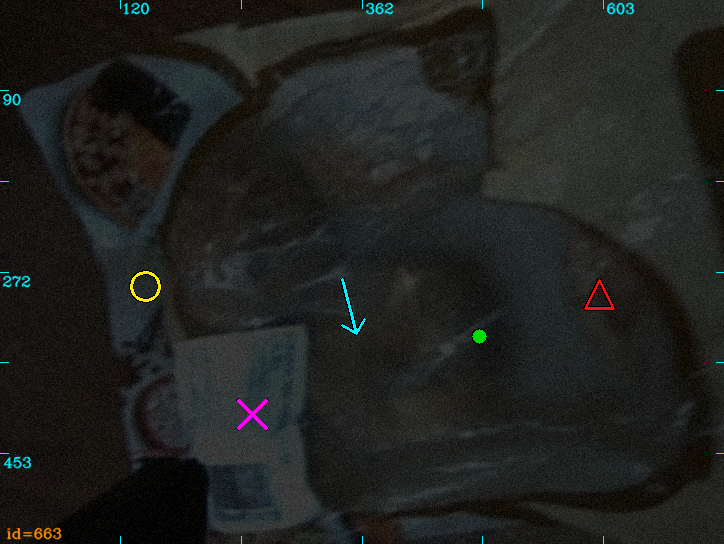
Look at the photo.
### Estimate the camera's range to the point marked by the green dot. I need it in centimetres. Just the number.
17.5

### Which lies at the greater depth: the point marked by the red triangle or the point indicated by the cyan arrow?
point indicated by the cyan arrow

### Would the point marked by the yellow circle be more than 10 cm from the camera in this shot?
Yes.

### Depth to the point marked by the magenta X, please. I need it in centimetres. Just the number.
21.1

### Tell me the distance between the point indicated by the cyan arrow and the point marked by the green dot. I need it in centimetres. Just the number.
3.1

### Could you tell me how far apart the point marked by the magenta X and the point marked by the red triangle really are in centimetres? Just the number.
9.3

